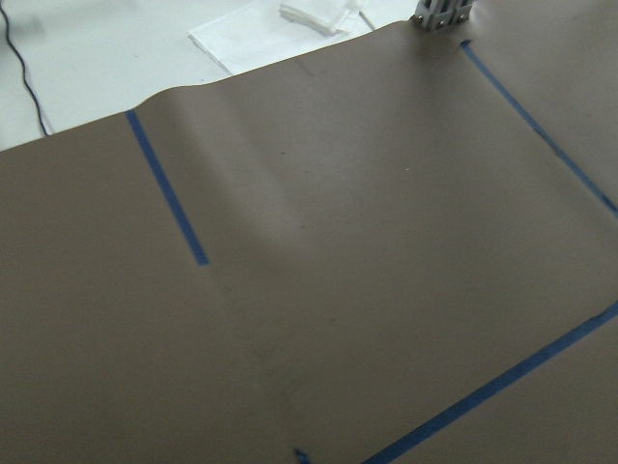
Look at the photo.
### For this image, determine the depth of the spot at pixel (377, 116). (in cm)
49.5 cm

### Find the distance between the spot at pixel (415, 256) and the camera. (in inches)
16.7 in

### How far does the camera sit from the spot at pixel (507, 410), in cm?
36.8 cm

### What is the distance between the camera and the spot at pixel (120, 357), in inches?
14.3 in

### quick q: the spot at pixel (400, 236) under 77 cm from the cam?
yes

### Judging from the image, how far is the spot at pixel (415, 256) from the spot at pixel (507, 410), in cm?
14.9 cm

